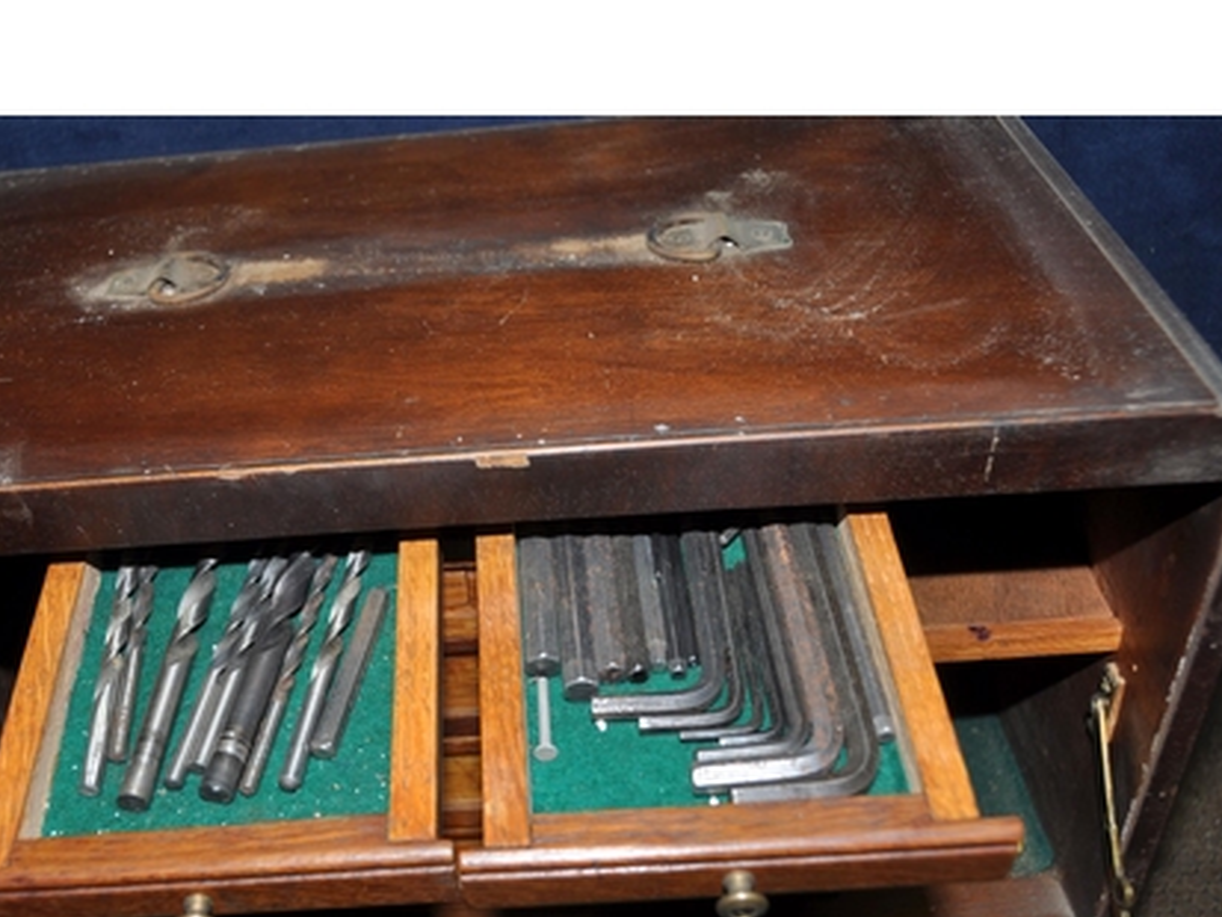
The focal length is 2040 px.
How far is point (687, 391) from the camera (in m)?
0.79
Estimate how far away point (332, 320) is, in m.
0.86
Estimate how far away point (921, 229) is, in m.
0.88
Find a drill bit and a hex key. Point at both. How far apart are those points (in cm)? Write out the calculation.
Drill bit: at (170, 690), depth ≈ 78.9 cm
Hex key: at (853, 708), depth ≈ 75.7 cm
Offset across the image ≈ 25.9 cm
Depth offset = 78.9 - 75.7 = 3.2 cm
Total distance = √(offset across the image² + depth offset²) = √(25.9² + 3.2²) = 26.1 cm
